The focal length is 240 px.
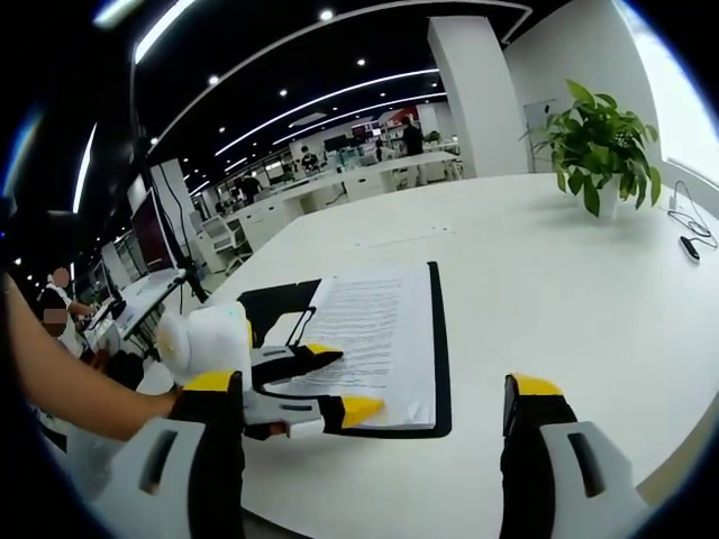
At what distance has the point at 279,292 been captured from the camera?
20.11 inches

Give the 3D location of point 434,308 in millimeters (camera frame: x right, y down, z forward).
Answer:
(92, 46, 324)

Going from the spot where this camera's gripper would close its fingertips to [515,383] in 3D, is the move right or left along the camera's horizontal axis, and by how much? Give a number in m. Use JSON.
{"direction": "right", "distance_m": 0.061}

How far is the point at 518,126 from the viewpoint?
1.91 meters

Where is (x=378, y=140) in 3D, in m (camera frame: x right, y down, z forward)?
(0.195, -2.782, 4.351)

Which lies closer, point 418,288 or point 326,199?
point 418,288

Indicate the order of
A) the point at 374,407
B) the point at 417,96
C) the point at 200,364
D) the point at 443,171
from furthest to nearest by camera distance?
1. the point at 417,96
2. the point at 443,171
3. the point at 374,407
4. the point at 200,364

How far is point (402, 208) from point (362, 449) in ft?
2.46

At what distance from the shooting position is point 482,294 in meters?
0.32

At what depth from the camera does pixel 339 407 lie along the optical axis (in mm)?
164

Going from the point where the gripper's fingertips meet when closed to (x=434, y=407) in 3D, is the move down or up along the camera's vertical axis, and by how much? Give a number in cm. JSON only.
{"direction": "down", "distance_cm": 6.1}

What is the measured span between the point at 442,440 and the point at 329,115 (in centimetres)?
688.2

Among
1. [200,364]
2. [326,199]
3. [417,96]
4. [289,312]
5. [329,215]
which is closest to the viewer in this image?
[200,364]

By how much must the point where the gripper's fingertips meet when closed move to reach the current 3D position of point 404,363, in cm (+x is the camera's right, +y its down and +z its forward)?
(3.6, 3.5, 12.0)

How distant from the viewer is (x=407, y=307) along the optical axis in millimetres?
334

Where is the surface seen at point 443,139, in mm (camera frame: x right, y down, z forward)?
(1808, -3290, 4886)

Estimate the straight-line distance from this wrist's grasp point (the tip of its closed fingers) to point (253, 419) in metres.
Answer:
0.10

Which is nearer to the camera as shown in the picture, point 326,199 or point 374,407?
point 374,407

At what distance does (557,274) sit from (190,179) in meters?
6.81

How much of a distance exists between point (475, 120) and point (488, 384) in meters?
2.76

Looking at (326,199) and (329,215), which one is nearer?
(329,215)

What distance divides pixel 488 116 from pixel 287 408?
2.92 meters

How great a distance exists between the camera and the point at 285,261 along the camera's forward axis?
2.207 ft

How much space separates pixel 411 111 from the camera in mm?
5435

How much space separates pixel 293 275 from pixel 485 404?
49.8 cm

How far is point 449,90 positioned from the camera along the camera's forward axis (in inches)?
82.07

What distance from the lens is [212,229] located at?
2.84m
